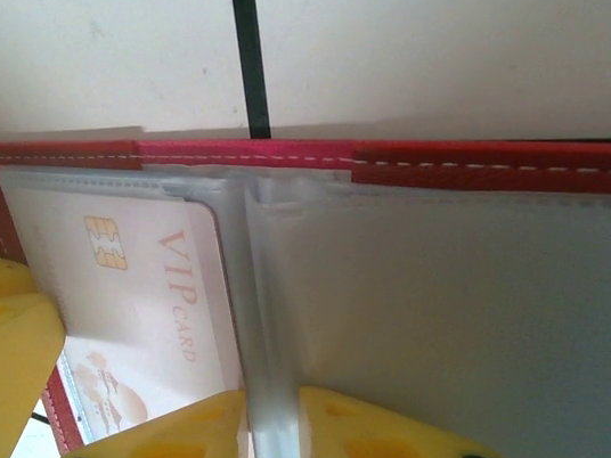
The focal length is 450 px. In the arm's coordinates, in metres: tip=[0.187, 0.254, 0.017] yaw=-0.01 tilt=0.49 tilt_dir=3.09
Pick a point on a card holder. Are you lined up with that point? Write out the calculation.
Card holder: pixel (242, 153)
Where the gripper would land: (274, 412)
Gap right in the picture ≈ -0.007 m
Gap up in the picture ≈ 0.053 m
Picture right, in the arm's axes = (cos(yaw), sin(yaw)) = (cos(-0.01), sin(-0.01)) = (1.000, -0.010)
Picture up, in the arm's axes = (-sin(yaw), cos(yaw)) = (0.010, 1.000)
Move = gap right * picture right + gap up * picture up = -0.007 * (1.000, -0.010) + 0.053 * (0.010, 1.000) = (-0.006, 0.053) m
Target = tip + move = (0.187, 0.254) + (-0.006, 0.053) = (0.181, 0.307) m
Distance to move = sqrt((-0.006)^2 + 0.053^2) = 0.053 m
Lined up (within 0.02 m)? 0.053 >= 0.02, so no
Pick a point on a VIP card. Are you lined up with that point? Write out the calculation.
VIP card: pixel (139, 299)
Where the gripper would land: (274, 412)
Gap right in the picture ≈ -0.031 m
Gap up in the picture ≈ 0.020 m
Picture right, in the arm's axes = (cos(yaw), sin(yaw)) = (cos(-0.01), sin(-0.01)) = (1.000, -0.010)
Picture up, in the arm's axes = (-sin(yaw), cos(yaw)) = (0.010, 1.000)
Move = gap right * picture right + gap up * picture up = -0.031 * (1.000, -0.010) + 0.020 * (0.010, 1.000) = (-0.031, 0.020) m
Target = tip + move = (0.187, 0.254) + (-0.031, 0.020) = (0.156, 0.274) m
Distance to move = sqrt((-0.031)^2 + 0.020^2) = 0.037 m
Lined up (within 0.02 m)? 0.037 >= 0.02, so no
